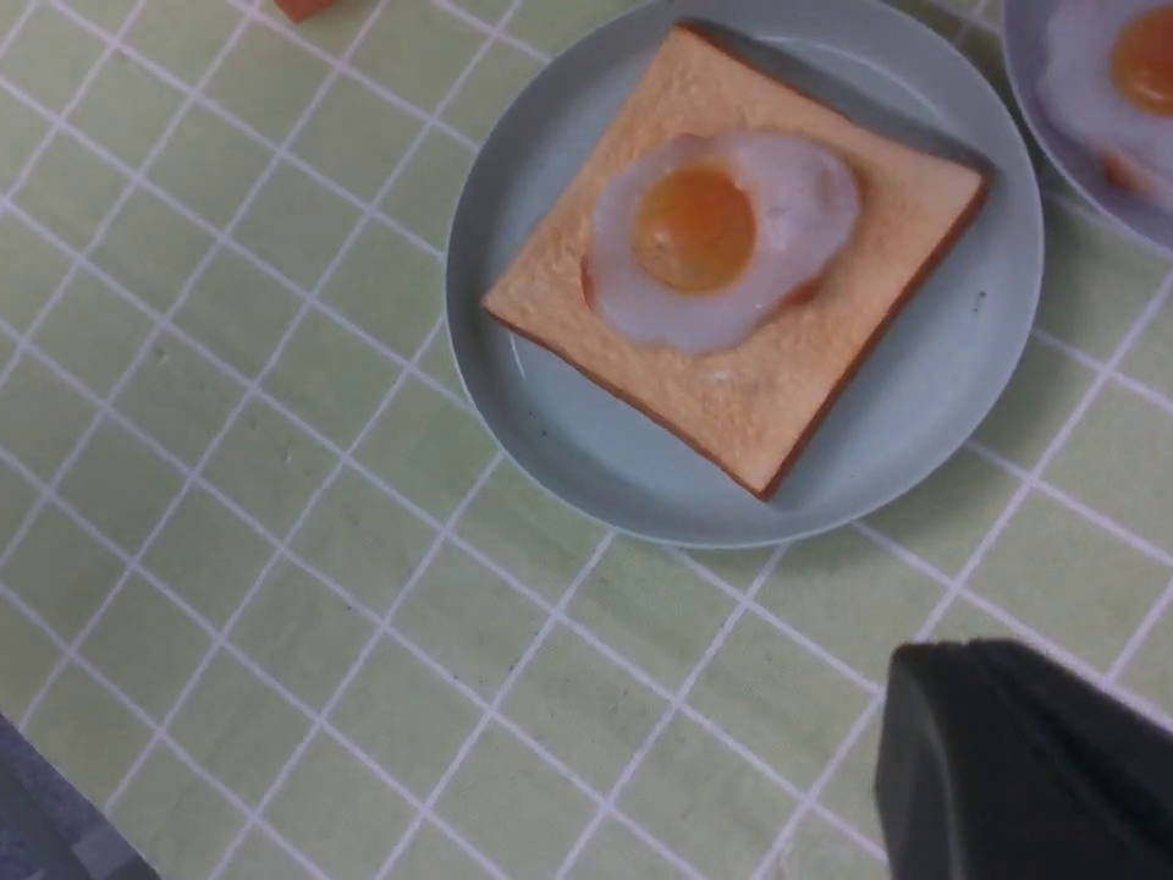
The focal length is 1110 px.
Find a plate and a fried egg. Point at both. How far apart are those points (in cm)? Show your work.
Plate: at (843, 47), depth: about 37.2 cm
Fried egg: at (723, 221), depth: about 35.0 cm
Gap in the image plane: about 7.6 cm
Depth gap = 37.2 - 35.0 = 2.2 cm
Total distance = sqrt(gap in the image plane^2 + depth gap^2) = sqrt(7.6^2 + 2.2^2) = 7.9 cm
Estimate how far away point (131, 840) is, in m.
0.404
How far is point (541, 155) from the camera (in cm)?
39.9
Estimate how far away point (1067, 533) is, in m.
0.333
